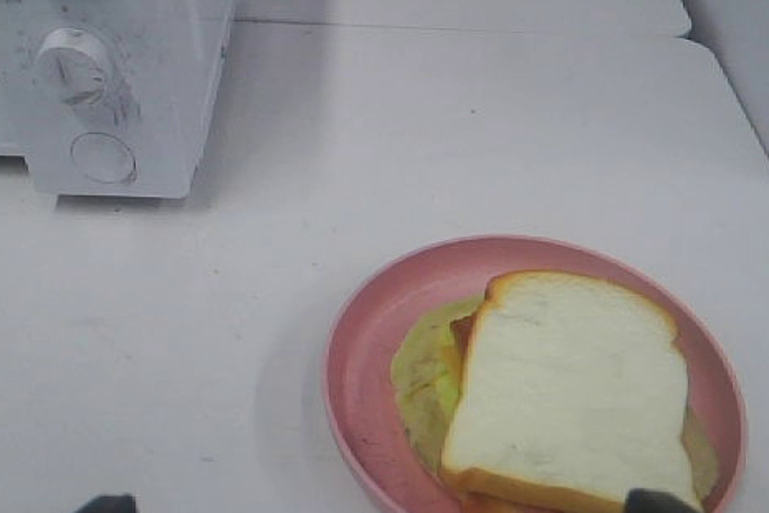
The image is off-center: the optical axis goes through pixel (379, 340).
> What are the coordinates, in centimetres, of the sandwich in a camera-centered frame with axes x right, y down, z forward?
(7.7, 2.3, 38.6)
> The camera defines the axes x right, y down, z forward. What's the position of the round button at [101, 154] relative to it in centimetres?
(-16.2, -10.7, 48.8)
